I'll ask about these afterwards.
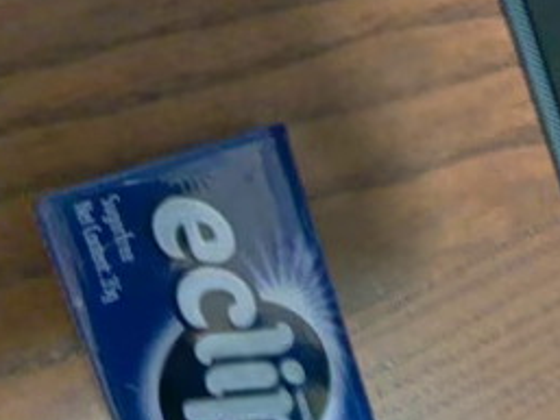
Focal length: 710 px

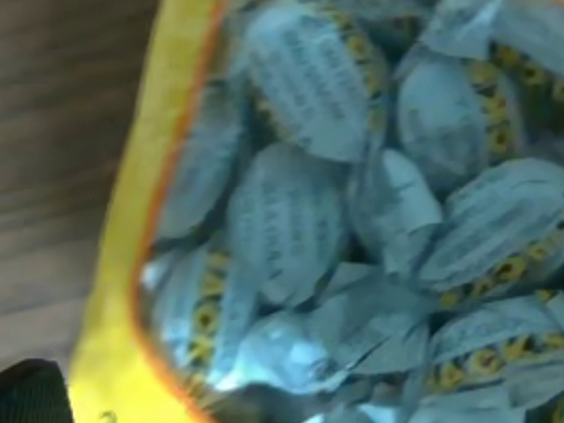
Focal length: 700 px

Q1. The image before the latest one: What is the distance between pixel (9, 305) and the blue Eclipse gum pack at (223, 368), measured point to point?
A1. approx 40 millimeters

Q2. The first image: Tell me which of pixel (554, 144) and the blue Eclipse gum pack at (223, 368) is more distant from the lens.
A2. Pixel (554, 144) is the more distant one.

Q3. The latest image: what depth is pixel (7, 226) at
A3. Close to 138 millimeters.

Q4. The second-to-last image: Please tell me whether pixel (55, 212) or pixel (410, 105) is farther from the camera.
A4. I think pixel (410, 105).

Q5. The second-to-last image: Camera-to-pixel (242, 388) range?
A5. That's 104 millimeters.

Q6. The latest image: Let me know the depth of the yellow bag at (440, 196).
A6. The camera is 96 millimeters from the yellow bag at (440, 196).

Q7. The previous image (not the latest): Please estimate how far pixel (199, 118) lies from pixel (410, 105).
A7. 40 millimeters or so.

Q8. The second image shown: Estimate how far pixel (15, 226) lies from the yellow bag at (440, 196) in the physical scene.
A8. That's roughly 82 millimeters.

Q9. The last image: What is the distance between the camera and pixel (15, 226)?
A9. Depth: 138 millimeters.

